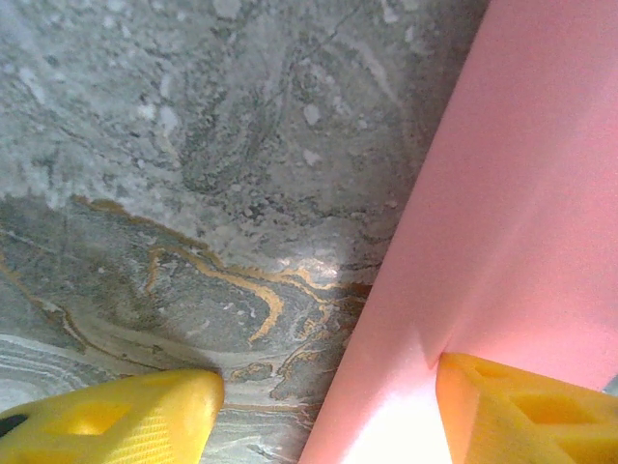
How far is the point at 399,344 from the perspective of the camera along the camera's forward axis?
3.49 inches

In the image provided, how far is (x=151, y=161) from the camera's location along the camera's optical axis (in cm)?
5.8

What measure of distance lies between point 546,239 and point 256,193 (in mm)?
60

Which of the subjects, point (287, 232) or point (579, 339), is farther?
point (579, 339)

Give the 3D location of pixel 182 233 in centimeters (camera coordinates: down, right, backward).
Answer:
(0.0, -2.3, -6.5)

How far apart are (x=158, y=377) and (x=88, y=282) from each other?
0.025 m

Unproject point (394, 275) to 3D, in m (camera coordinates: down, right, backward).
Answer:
(0.009, 0.016, -0.077)

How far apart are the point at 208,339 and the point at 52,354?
0.031 metres

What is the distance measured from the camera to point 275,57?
2.05 inches

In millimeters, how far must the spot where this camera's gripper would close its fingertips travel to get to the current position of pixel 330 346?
11

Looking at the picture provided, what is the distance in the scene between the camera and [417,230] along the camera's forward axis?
0.236 feet

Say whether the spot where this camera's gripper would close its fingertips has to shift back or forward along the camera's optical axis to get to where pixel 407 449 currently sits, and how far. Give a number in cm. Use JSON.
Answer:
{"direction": "forward", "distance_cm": 2.7}

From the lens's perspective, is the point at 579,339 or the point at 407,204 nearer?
the point at 407,204

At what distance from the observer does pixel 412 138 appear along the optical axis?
6.2 cm

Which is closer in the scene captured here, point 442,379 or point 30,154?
point 30,154

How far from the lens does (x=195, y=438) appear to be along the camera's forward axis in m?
0.087

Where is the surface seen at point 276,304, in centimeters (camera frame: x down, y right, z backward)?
(1.4, -0.8, -7.7)

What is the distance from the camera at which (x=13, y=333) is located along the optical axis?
0.235 ft

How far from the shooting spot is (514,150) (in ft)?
0.215

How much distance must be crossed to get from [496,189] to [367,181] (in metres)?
0.025

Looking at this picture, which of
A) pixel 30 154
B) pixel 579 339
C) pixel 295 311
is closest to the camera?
pixel 30 154

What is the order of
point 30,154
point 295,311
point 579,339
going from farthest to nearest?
point 579,339, point 295,311, point 30,154

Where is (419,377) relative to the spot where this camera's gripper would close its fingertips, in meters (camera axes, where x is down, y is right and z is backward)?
(0.002, 0.026, -0.004)

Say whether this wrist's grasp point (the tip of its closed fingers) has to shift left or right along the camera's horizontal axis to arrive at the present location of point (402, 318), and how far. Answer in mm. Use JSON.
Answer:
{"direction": "right", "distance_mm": 18}

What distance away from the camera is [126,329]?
0.075 metres

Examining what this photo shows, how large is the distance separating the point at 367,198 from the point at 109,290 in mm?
50

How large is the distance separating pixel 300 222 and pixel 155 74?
0.032 meters
